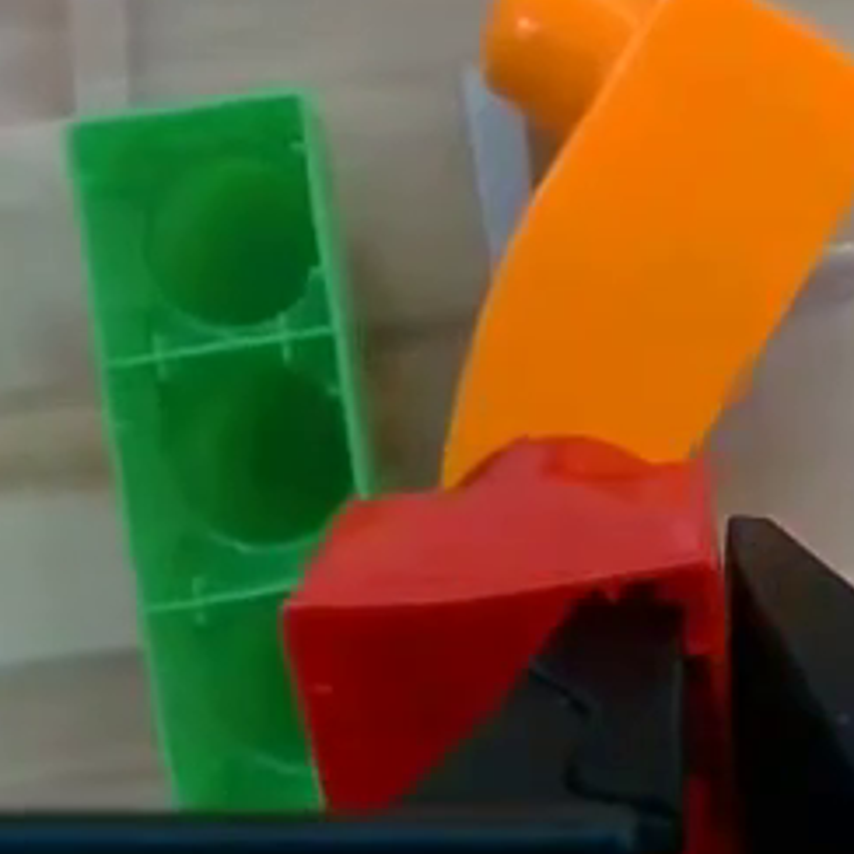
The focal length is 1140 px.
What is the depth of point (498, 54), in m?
0.17
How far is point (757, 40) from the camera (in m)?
0.15
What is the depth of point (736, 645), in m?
0.09
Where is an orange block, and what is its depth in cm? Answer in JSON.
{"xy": [673, 222], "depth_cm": 15.4}
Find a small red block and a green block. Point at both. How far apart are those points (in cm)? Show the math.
Small red block: pixel (481, 607), depth ≈ 8.7 cm
Green block: pixel (218, 432), depth ≈ 15.4 cm
Offset across the image ≈ 4.3 cm
Depth offset = 15.4 - 8.7 = 6.7 cm
Distance = √(offset across the image² + depth offset²) = √(4.3² + 6.7²) = 8.0 cm
